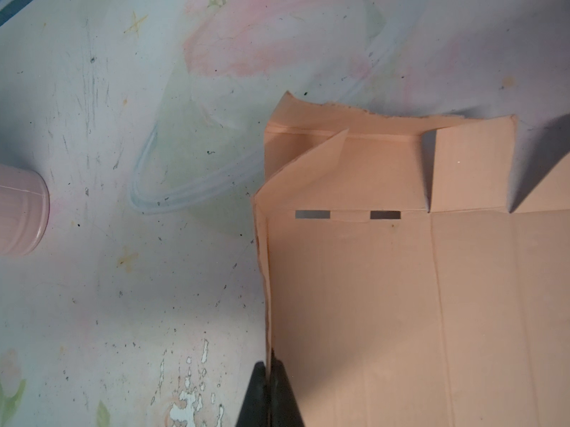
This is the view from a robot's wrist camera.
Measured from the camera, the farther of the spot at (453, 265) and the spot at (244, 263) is the spot at (244, 263).
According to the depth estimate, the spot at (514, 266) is 13.2 centimeters from the camera.
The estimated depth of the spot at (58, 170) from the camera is 24.7 centimeters.
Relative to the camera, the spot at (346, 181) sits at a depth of 14.5 centimeters.
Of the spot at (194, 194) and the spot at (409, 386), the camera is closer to the spot at (409, 386).
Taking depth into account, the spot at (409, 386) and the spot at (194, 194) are 18.9 centimeters apart.
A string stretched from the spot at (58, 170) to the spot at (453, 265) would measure 36.2 centimeters.
